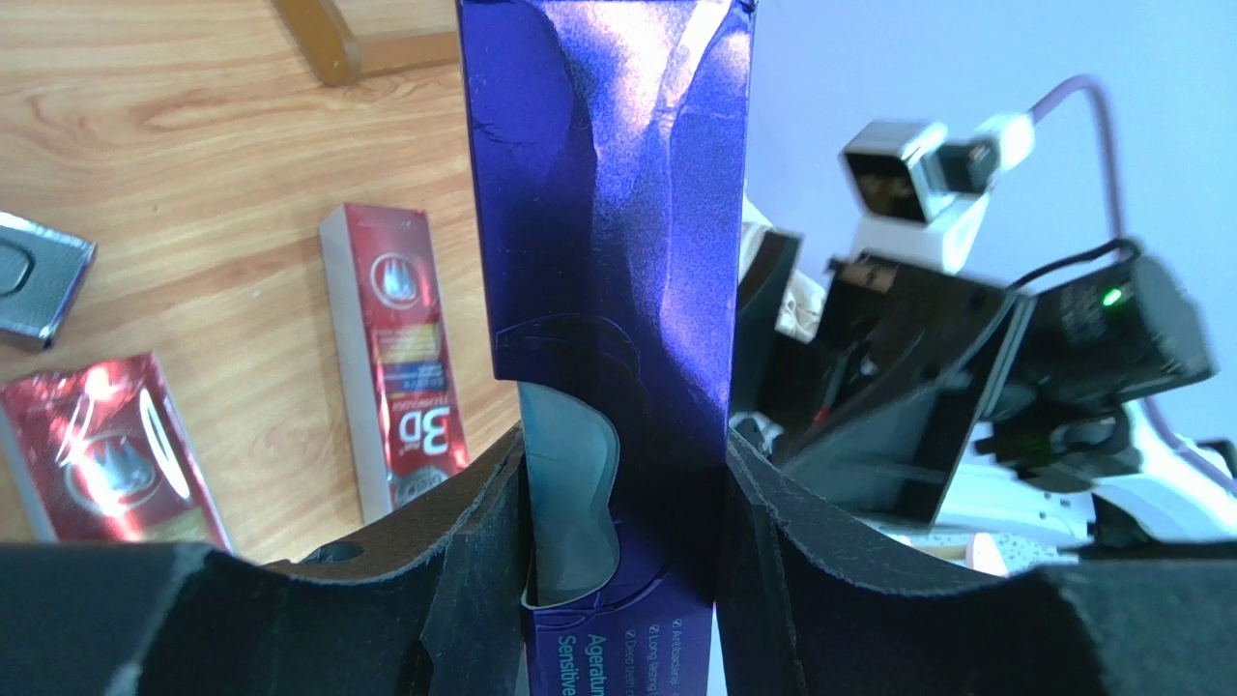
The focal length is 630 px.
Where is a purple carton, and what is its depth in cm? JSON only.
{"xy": [603, 78], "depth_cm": 8.1}
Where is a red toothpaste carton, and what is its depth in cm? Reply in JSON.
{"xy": [410, 452], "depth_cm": 37.1}
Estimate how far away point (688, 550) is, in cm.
11.4
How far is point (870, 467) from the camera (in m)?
0.236
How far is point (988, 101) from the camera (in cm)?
63.0
